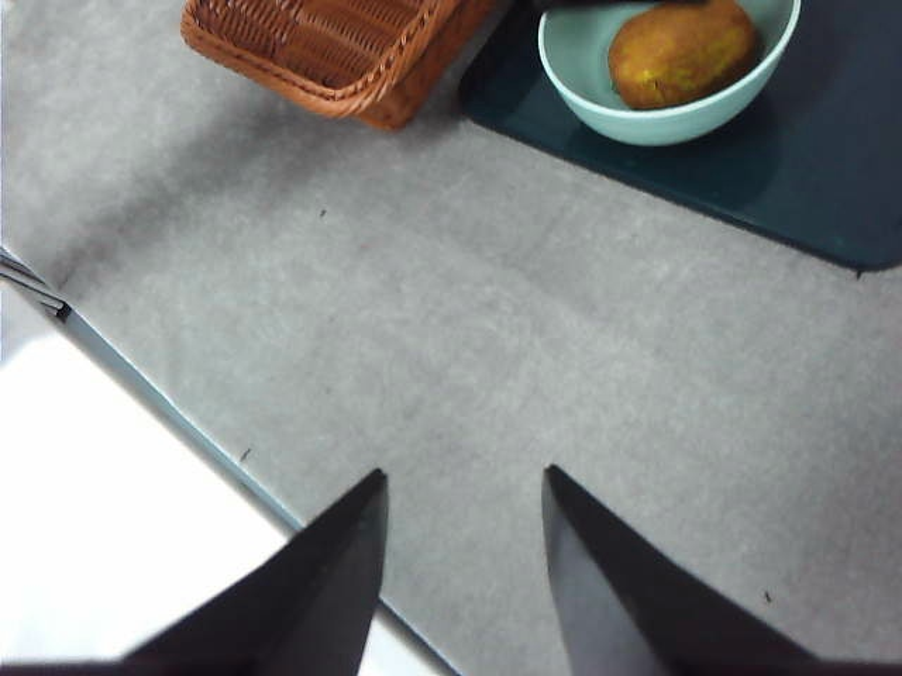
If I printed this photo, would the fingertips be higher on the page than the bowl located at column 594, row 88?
no

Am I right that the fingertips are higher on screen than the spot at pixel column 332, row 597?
yes

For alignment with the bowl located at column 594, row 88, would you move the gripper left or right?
right

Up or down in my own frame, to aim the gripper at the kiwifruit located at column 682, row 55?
up

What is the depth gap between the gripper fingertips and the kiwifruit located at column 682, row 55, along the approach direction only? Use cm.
22.8 cm

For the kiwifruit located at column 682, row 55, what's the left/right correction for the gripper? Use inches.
right: 4.1 in

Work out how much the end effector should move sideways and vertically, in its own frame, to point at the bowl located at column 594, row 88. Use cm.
right: 7.1 cm / up: 7.3 cm

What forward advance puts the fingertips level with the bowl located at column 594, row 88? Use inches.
10.6 in

